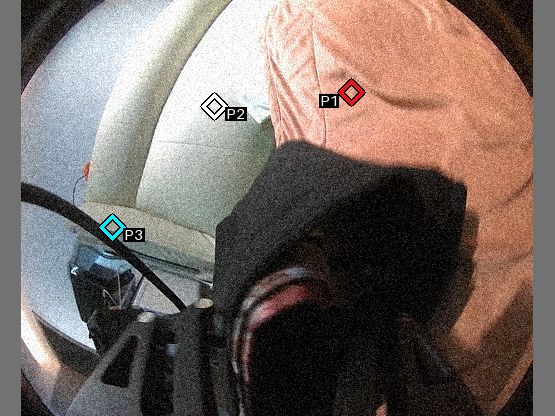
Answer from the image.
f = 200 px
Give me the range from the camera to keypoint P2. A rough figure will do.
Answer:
roughly 48 cm
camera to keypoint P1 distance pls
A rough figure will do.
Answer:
roughly 16 cm
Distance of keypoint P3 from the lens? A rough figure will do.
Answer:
roughly 48 cm
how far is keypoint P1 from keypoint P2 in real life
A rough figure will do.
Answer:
roughly 44 cm
